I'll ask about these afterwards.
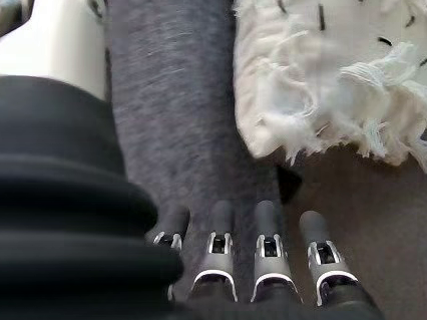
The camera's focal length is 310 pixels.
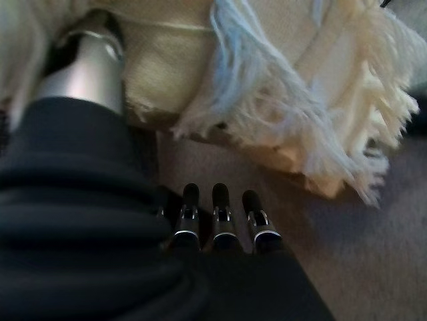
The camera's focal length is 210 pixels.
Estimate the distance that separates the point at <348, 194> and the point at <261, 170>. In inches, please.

Estimated: 5.1 inches.

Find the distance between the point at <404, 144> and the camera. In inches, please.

11.7 inches from the camera.

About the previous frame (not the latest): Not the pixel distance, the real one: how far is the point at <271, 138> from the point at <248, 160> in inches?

Close to 2.6 inches.

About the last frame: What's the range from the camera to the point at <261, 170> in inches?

About 15.0 inches.

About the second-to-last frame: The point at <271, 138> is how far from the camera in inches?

11.1 inches, roughly.

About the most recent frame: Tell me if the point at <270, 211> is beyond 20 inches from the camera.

no

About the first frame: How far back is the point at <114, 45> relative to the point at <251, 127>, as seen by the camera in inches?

3.1 inches more distance.

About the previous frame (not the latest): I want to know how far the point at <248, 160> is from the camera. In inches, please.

It's about 13.5 inches away.

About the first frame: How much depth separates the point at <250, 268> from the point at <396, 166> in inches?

Roughly 8.4 inches farther from the camera.

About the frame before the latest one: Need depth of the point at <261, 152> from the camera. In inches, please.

11.4 inches, roughly.

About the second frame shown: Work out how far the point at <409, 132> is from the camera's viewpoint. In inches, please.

It's 11.7 inches away.

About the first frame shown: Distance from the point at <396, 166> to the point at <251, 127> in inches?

Around 15.6 inches, point to point.

